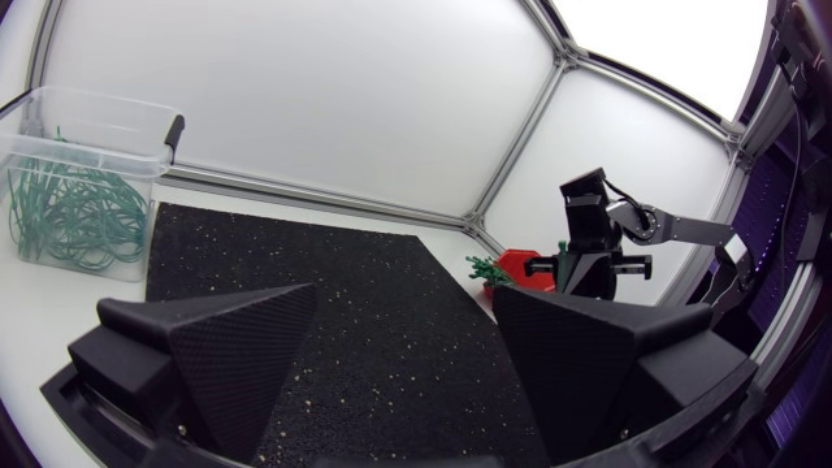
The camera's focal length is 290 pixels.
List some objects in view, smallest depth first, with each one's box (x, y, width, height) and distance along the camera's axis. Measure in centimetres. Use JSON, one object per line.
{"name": "black speckled rubber mat", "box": [146, 204, 403, 263], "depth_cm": 36.3}
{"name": "red container", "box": [495, 250, 60, 41], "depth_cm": 71.7}

